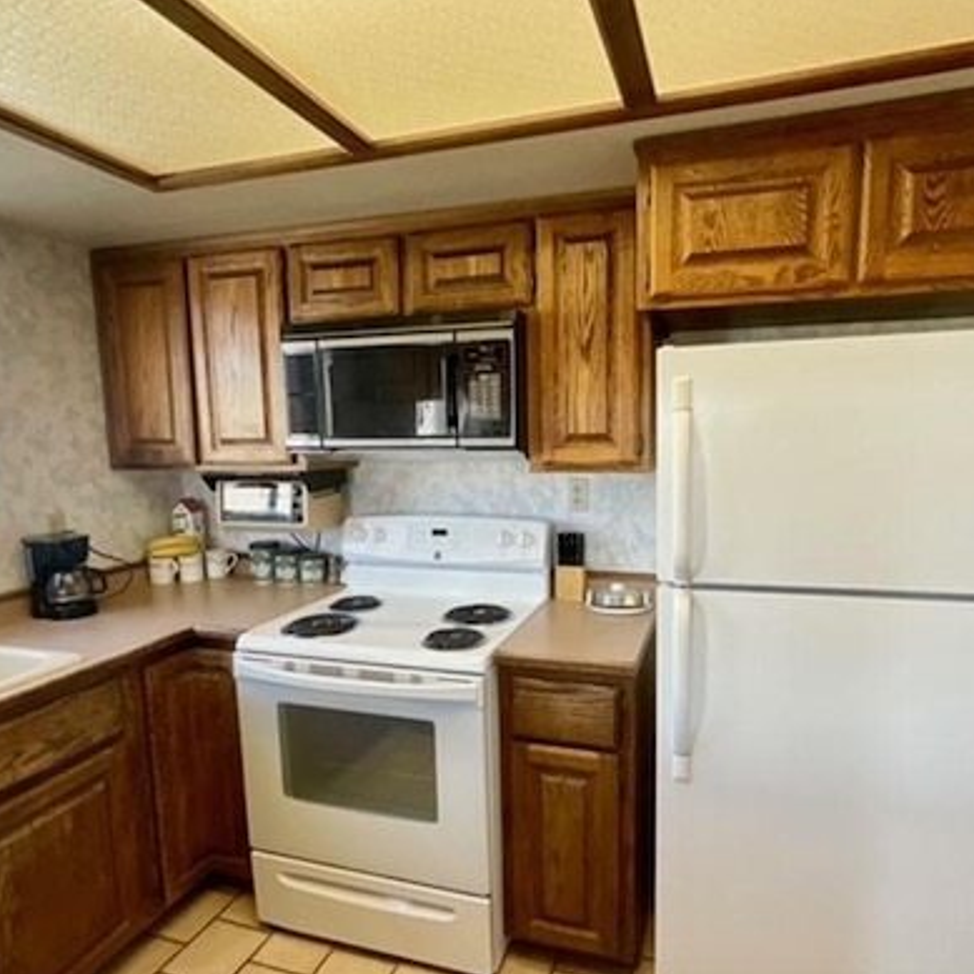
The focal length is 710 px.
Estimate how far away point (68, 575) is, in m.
2.303
